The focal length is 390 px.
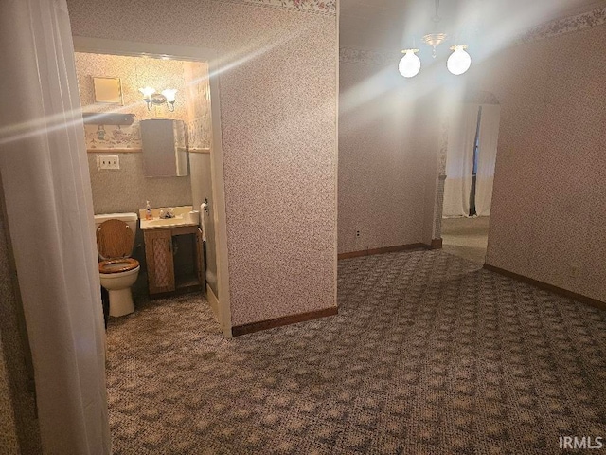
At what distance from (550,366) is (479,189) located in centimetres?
568

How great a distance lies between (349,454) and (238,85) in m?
2.26

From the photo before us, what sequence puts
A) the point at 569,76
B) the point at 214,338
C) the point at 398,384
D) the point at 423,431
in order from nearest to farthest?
1. the point at 423,431
2. the point at 398,384
3. the point at 214,338
4. the point at 569,76

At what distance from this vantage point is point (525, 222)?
13.0 feet

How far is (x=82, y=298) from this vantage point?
56.1 inches

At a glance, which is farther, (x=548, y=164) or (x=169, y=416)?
(x=548, y=164)

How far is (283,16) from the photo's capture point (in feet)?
8.86

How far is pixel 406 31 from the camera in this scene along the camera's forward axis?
4.05 metres

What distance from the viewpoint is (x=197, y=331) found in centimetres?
304

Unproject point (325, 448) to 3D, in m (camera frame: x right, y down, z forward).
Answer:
(0.11, 1.04, 1.84)

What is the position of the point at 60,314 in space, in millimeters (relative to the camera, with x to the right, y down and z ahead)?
(-768, 274, 1234)

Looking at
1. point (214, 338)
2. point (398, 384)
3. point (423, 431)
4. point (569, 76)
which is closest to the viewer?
point (423, 431)

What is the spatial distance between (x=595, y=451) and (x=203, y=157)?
3.15 m

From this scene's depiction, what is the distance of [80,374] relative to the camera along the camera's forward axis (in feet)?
4.66

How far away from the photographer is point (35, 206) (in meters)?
1.15

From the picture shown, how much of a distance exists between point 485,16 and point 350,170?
6.83ft

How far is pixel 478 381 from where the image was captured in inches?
92.4

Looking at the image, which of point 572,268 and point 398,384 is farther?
point 572,268

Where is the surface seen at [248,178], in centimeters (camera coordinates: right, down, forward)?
(-39, -35, 278)

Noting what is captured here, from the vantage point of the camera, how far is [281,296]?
307cm

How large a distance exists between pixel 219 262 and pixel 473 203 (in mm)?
6304

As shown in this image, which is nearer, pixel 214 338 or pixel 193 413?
pixel 193 413

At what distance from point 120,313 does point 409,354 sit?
2.39 metres
